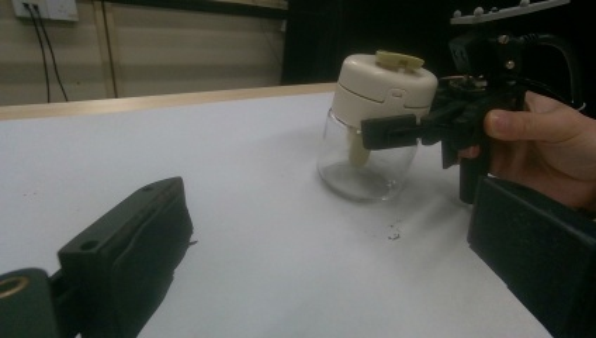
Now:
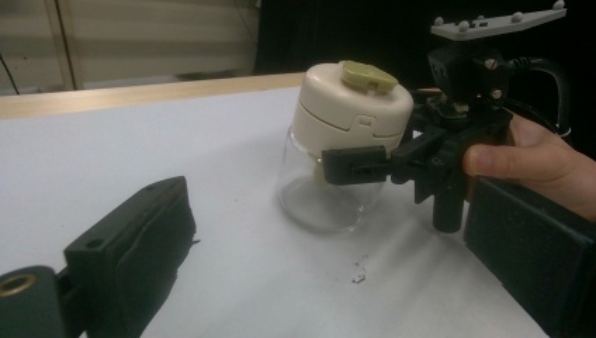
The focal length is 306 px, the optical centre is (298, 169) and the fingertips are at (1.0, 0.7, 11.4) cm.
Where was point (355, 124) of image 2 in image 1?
[389, 97]
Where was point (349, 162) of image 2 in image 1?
[385, 128]
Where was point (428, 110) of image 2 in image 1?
[450, 90]
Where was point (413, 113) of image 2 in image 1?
[438, 92]
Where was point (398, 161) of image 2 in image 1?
[427, 124]
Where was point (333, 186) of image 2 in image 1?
[369, 160]
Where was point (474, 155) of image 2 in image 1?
[493, 118]
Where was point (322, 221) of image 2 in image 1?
[359, 192]
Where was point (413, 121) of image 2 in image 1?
[438, 102]
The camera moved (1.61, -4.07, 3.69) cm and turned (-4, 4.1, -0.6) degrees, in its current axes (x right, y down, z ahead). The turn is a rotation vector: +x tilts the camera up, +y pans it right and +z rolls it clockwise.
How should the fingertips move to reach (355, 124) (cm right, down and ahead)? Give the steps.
In image 1: (389, 97)
Lens distortion: small
With the camera's turn undone = (389, 97) rotated by (4, -4.1, 0.6) degrees = (368, 76)
Parallax in y = 76 − 124 = -48 px
Pixels from centre = 76 − 169 = -93 px
Depth = (focal length × move down − pixels from centre × move ahead) ÷ parallax = (306 × (-4.07) − (-93) × 3.69) ÷ (-48) = (-1245.42 − (-343.17)) ÷ (-48) = -902.25 ÷ (-48) = 18.8 cm
Right of the camera = (x − centre x) × depth ÷ focal length = (355 − 298) × 18.8 ÷ 306 = 3.5 cm
Down from the camera = (y − centre y) × depth ÷ focal length = (124 − 169) × 18.8 ÷ 306 = -2.8 cm
From the fingertips = (right, down, depth) − fingertips = (3.5, -2.8, 18.8) − (1.0, 0.7, 11.4) = (2.5, -3.5, 7.4) cm
Would the fingertips close on that exact spot? no
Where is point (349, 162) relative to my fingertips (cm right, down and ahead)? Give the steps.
In image 1: (385, 128)
Lens distortion: small
With the camera's turn undone = (385, 128) rotated by (4, -4.1, 0.6) degrees = (363, 108)
Parallax in y = 108 − 162 = -54 px
Pixels from centre = 108 − 169 = -61 px
Depth = (focal length × move down − pixels from centre × move ahead) ÷ parallax = (306 × (-4.07) − (-61) × 3.69) ÷ (-54) = (-1245.42 − (-225.09)) ÷ (-54) = -1020.33 ÷ (-54) = 18.9 cm
Right of the camera = (x − centre x) × depth ÷ focal length = (349 − 298) × 18.9 ÷ 306 = 3.1 cm
Down from the camera = (y − centre y) × depth ÷ focal length = (162 − 169) × 18.9 ÷ 306 = -0.4 cm
From the fingertips = (right, down, depth) − fingertips = (3.1, -0.4, 18.9) − (1.0, 0.7, 11.4) = (2.1, -1.1, 7.5) cm
Would the fingertips close on that exact spot? no
